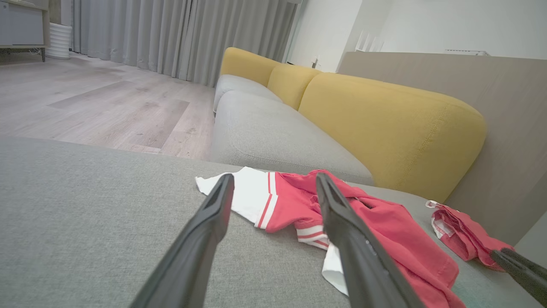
Question: Which lies at a shorter distance from the camera: the spot at (227, 283) or the spot at (184, 116)?
Answer: the spot at (227, 283)

Question: Give me the depth of the spot at (463, 70). Roughly is fine.
Answer: 87 cm

Question: Is it more than 270 cm from the camera to the spot at (454, 30)?
Answer: no

Question: camera to the spot at (53, 268) distance pls
Roughly is fine.
Answer: 16 cm

Question: Based on this photo, what's the distance between the spot at (53, 268) and the spot at (115, 212)? Roughly is fine.
Answer: 7 cm

Question: Distance of the spot at (55, 182) from the lens? Roughly is fine.
Answer: 24 cm

Question: Distance of the spot at (115, 212) from camera < 9 cm?
Answer: no

